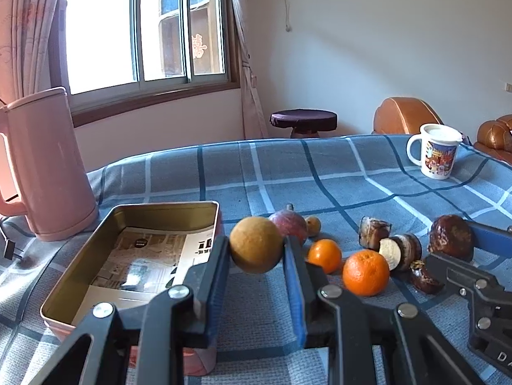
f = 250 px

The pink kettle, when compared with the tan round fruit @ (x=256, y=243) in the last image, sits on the left.
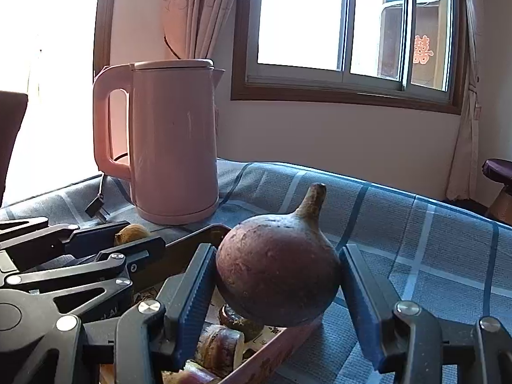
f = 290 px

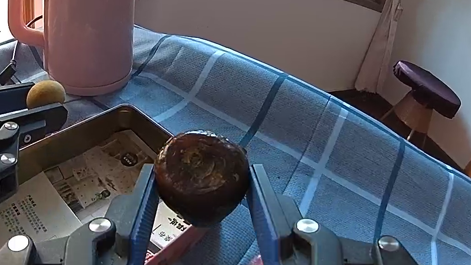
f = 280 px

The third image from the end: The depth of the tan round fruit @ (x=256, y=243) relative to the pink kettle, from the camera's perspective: closer.
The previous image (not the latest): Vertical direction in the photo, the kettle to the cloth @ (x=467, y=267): down.
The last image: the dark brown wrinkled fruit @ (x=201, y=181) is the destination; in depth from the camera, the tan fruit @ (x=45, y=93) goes closer
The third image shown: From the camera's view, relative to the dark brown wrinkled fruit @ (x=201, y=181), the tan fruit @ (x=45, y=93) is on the left.
